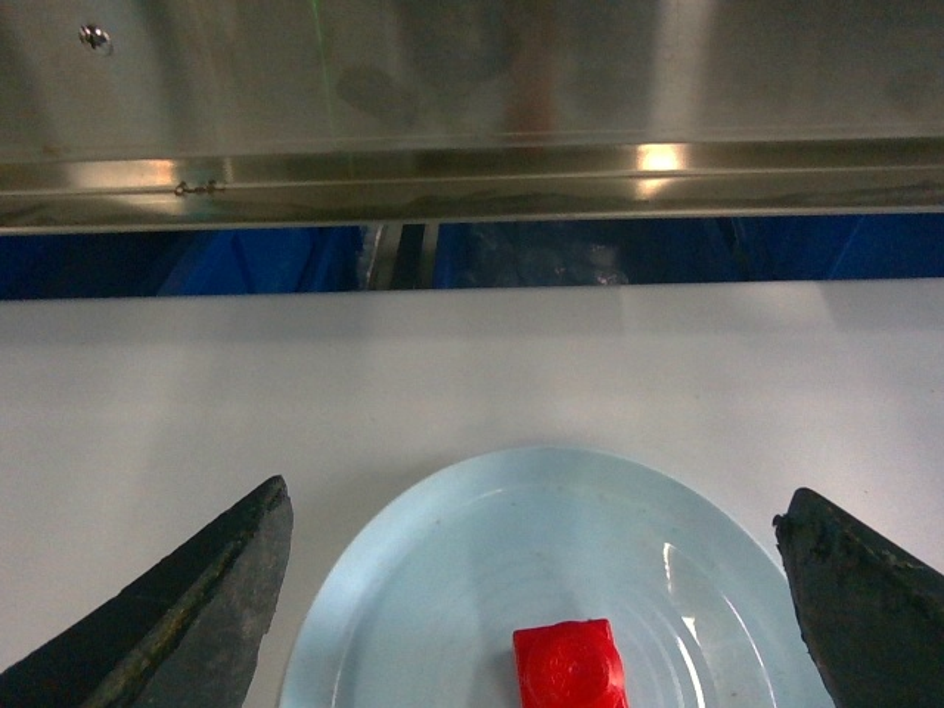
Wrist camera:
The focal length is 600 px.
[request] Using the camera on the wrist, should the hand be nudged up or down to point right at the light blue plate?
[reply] down
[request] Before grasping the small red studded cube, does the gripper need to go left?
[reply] no
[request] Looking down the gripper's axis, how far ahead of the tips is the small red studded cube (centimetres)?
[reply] 2.6
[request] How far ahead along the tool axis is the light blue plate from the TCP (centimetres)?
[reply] 9.6
